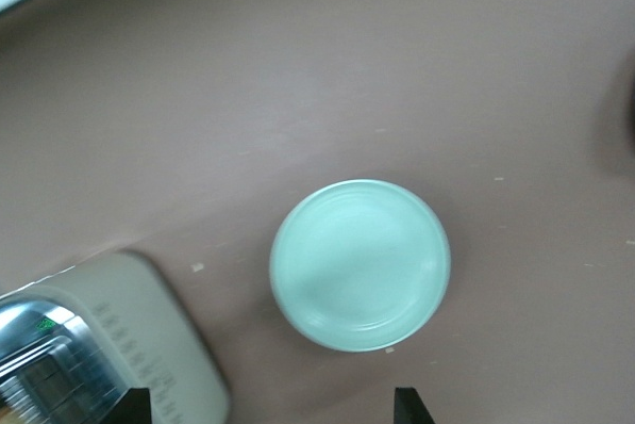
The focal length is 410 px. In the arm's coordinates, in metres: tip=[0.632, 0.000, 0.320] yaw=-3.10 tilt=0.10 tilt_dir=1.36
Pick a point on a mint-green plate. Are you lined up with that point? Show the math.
Mint-green plate: pixel (362, 251)
Going straight down, the gripper lands at: (298, 242)
Error right in the picture ≈ 0.074 m
Error up in the picture ≈ -0.013 m
Picture right, in the arm's axes = (cos(yaw), sin(yaw)) = (cos(-3.10), sin(-3.10)) = (-0.999, -0.042)
Picture up, in the arm's axes = (-sin(yaw), cos(yaw)) = (0.042, -0.999)
Move = error right × picture right + error up × picture up = 0.074 × (-0.999, -0.042) + (-0.013) × (0.042, -0.999) = (-0.074, 0.010) m
Goal = tip + move = (0.632, 0.000) + (-0.074, 0.010) = (0.558, 0.010) m
Distance to move = √((-0.074)² + 0.010²) = 0.075 m
Lined up (within 0.02 m)? 0.075 ≥ 0.02, so no
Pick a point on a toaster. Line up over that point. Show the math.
Toaster: pixel (52, 352)
Going straight down, the gripper lands at: (298, 242)
Error right in the picture ≈ -0.185 m
Error up in the picture ≈ -0.048 m
Picture right, in the arm's axes = (cos(yaw), sin(yaw)) = (cos(-3.10), sin(-3.10)) = (-0.999, -0.042)
Picture up, in the arm's axes = (-sin(yaw), cos(yaw)) = (0.042, -0.999)
Move = error right × picture right + error up × picture up = -0.185 × (-0.999, -0.042) + (-0.048) × (0.042, -0.999) = (0.183, 0.056) m
Goal = tip + move = (0.632, 0.000) + (0.183, 0.056) = (0.815, 0.056) m
Distance to move = √(0.183² + 0.056²) = 0.191 m
Lined up before the move (within 0.02 m)? 0.191 ≥ 0.02, so no
